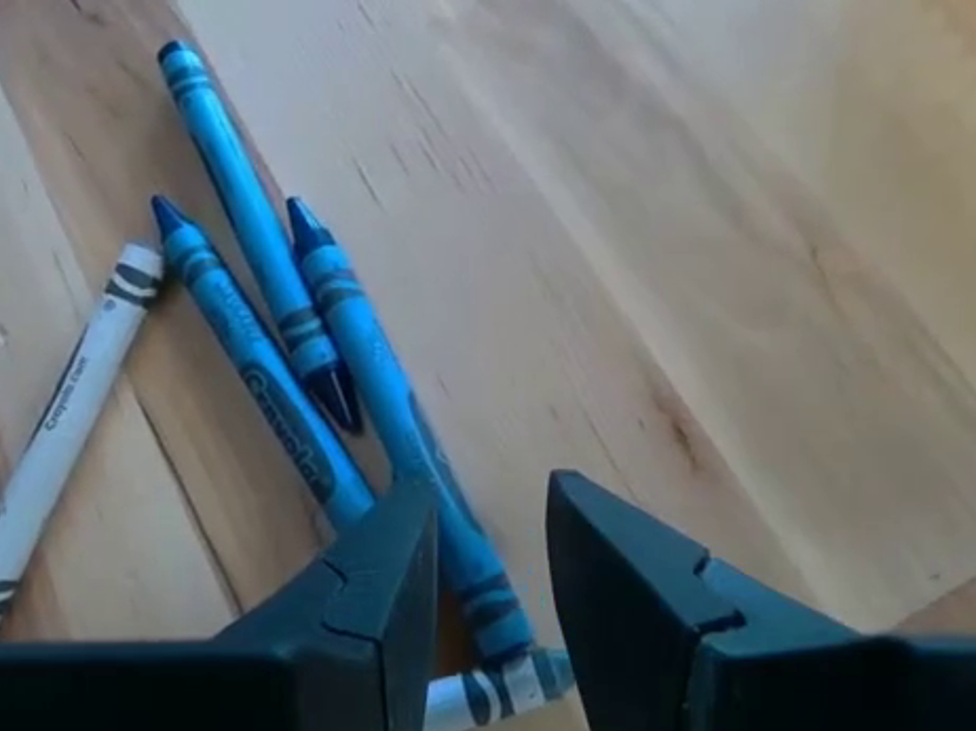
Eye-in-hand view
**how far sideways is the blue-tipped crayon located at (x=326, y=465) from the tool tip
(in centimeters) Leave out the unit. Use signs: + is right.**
-3.0

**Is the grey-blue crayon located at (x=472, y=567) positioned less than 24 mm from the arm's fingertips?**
yes

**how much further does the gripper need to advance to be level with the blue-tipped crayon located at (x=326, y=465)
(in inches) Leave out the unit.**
0.4

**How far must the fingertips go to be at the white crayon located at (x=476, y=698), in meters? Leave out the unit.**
0.032

